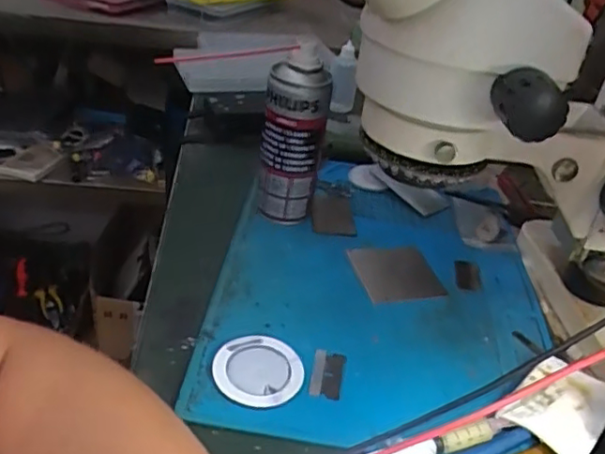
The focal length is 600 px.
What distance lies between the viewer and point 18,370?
0.906 feet

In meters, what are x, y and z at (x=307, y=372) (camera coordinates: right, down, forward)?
(0.003, 0.093, 0.380)

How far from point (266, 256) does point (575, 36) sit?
265 millimetres

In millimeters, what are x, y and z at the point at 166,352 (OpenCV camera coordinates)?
(-89, 82, 390)

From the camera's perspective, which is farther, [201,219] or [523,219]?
[201,219]

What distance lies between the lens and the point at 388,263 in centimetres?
48.7

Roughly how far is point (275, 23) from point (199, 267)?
0.515 metres

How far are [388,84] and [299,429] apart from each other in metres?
0.211

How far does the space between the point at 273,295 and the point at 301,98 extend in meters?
0.148

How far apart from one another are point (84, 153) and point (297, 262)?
628mm

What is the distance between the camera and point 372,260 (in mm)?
495

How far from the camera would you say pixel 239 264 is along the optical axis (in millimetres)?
462

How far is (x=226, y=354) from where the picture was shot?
0.385 m

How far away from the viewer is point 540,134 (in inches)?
12.09

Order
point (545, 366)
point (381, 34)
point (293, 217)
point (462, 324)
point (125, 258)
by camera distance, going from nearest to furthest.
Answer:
point (381, 34) → point (545, 366) → point (462, 324) → point (293, 217) → point (125, 258)

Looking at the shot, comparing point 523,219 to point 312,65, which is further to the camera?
point 523,219

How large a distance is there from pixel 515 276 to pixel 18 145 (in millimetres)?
850

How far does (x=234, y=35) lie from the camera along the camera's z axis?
0.825 m

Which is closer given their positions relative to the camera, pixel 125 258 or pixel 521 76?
pixel 521 76

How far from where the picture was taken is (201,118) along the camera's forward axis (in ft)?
2.194

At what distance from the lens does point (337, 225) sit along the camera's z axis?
0.529 m

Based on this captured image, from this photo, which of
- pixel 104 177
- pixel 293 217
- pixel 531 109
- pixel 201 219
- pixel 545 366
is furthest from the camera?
pixel 104 177

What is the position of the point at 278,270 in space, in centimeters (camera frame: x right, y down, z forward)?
(-1.9, 3.3, 46.0)
